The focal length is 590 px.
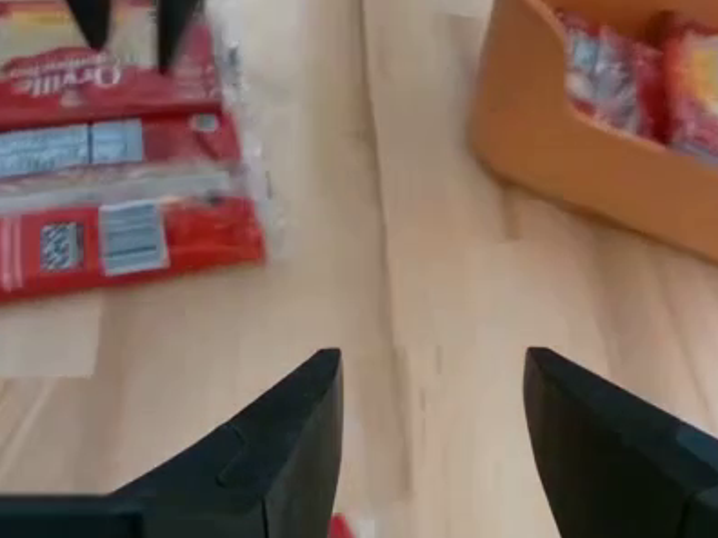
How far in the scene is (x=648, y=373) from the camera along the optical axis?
0.31m

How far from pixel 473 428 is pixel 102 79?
0.904 feet

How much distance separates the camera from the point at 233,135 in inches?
13.12

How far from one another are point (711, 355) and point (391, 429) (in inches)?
7.44

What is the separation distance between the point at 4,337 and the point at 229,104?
0.562ft

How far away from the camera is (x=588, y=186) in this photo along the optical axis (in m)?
0.33

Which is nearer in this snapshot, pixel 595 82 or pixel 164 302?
pixel 164 302

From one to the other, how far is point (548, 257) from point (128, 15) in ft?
0.96

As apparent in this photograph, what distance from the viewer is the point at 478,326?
12.01 inches

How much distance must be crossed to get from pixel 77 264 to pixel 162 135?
90 mm

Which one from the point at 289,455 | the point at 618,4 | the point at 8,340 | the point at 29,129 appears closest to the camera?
the point at 289,455

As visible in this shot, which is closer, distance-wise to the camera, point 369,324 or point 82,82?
point 369,324

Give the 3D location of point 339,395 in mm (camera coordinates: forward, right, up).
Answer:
(94, -3, -20)

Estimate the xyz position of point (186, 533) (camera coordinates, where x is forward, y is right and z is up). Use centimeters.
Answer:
(4.1, -1.2, -1.8)

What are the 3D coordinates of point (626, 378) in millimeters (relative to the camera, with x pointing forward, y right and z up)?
(302, 141, -58)

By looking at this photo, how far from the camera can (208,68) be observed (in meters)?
0.35

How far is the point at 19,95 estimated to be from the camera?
1.052 ft

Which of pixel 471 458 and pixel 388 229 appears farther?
pixel 388 229

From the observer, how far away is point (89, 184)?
296 millimetres

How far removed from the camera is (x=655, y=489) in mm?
63

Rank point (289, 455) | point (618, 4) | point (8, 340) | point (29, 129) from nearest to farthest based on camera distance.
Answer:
point (289, 455) < point (8, 340) < point (29, 129) < point (618, 4)

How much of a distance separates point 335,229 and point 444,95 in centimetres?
13.6

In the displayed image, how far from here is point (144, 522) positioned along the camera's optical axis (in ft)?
0.12
